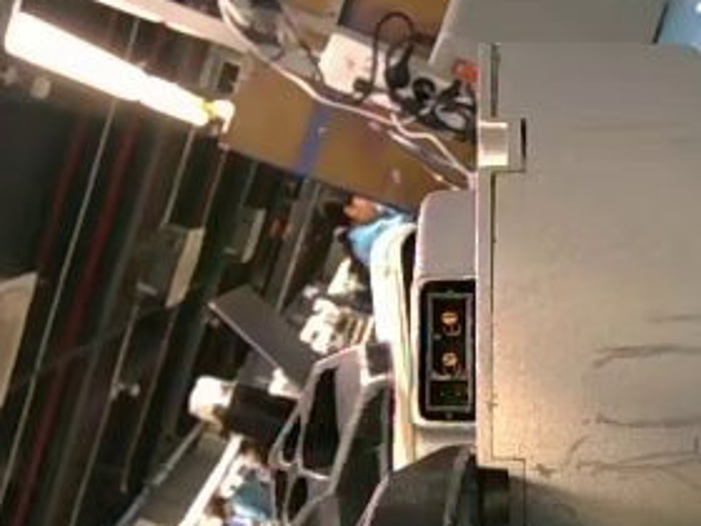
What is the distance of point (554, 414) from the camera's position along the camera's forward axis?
9.2 cm

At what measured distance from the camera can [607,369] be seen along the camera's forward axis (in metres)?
0.092

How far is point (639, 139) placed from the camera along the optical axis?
103 mm

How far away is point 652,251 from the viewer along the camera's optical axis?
0.315 ft

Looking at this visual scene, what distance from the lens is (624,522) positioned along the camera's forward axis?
0.090 metres

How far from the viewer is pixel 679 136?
103 mm

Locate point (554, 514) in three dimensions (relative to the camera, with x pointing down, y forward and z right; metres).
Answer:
(0.024, 0.091, 0.020)

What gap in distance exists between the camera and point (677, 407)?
90 mm

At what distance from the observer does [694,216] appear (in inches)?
3.82

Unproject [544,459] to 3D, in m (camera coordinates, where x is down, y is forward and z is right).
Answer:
(0.019, 0.092, 0.019)

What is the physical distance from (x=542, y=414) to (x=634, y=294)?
1.5 cm

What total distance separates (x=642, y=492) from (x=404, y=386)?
3.0 cm

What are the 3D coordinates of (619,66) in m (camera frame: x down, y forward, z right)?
(-0.022, 0.110, 0.030)

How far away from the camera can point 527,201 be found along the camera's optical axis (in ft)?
0.331
